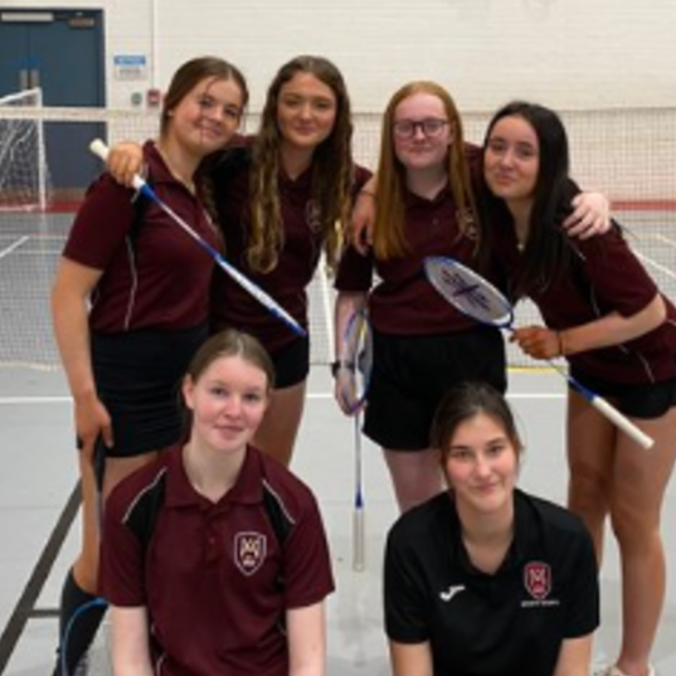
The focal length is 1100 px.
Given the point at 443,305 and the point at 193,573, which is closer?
the point at 193,573

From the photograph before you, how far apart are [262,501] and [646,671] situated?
157 cm

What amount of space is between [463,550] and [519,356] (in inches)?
209

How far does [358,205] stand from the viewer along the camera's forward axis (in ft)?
10.9

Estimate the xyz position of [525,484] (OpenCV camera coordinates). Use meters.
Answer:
(0.92, 0.71, 5.36)

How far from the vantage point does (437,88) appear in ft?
10.1

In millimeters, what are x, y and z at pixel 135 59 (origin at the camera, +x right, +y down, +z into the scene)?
(-2876, -3947, 15547)

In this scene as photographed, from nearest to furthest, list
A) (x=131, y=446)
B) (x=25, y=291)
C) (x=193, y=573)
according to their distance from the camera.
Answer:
(x=193, y=573) → (x=131, y=446) → (x=25, y=291)

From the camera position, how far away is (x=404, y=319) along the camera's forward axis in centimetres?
326

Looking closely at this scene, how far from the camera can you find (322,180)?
335cm

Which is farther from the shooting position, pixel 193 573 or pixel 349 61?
pixel 349 61

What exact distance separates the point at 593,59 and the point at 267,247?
533 inches

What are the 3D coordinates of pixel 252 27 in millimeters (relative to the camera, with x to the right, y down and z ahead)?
(-1203, -4367, 15408)

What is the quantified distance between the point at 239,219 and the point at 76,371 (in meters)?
0.74

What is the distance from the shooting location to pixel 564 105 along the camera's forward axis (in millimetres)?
15965

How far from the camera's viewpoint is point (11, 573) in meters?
4.34

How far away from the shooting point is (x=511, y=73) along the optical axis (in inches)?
621

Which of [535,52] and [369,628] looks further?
[535,52]

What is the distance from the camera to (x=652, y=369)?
3.11 metres

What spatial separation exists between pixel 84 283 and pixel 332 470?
2867 millimetres

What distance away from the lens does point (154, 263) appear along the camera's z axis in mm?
2916

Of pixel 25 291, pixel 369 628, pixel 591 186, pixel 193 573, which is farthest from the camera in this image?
pixel 591 186

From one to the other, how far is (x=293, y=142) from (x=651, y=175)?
12908 millimetres
